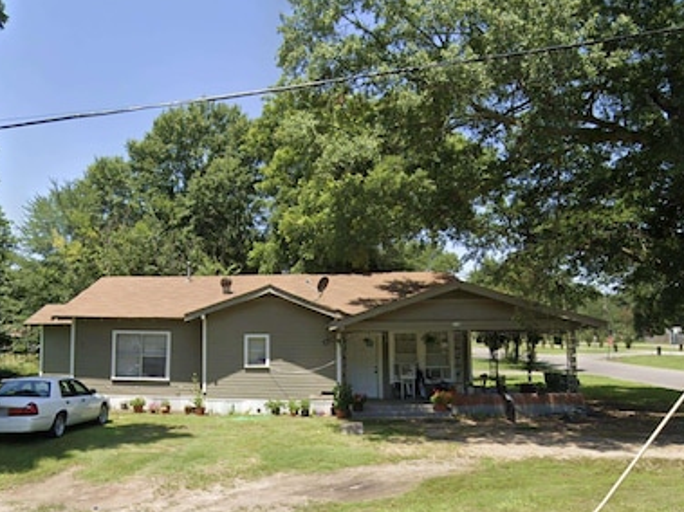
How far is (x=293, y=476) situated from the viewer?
33.2 ft

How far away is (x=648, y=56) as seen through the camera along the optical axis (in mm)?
14974

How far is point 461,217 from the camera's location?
17766mm

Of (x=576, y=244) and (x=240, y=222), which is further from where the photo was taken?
(x=240, y=222)

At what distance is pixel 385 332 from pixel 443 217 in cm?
433

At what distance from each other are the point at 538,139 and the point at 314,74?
5346 millimetres

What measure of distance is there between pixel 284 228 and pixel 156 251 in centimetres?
994

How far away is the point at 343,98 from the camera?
1554 centimetres

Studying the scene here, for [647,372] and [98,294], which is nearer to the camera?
[98,294]

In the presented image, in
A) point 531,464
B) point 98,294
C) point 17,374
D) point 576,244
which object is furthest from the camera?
point 17,374

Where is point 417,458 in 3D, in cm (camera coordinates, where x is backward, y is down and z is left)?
(-1194, 386, -141)

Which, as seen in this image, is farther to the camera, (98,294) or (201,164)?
(201,164)

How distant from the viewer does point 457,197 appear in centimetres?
1703

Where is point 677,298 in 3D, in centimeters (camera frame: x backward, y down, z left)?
(-1748, 115, -873)

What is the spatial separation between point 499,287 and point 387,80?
26.2 ft

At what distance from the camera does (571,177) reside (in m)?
18.9

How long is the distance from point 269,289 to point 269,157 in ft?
71.0

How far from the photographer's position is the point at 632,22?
14.0 m

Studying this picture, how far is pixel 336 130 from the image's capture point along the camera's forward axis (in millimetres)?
16052

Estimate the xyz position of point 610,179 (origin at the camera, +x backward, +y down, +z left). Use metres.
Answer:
(-18.31, -2.08, -7.32)

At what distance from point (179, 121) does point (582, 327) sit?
34.3 meters

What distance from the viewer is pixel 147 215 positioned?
42.2 metres

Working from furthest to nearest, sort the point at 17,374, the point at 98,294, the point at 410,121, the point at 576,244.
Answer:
the point at 17,374, the point at 98,294, the point at 576,244, the point at 410,121
